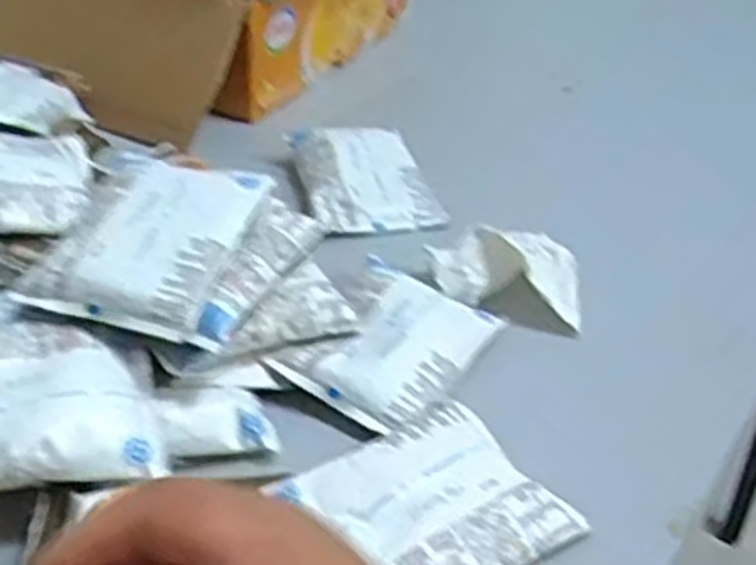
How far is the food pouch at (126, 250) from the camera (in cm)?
53.4
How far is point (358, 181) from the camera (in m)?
0.731
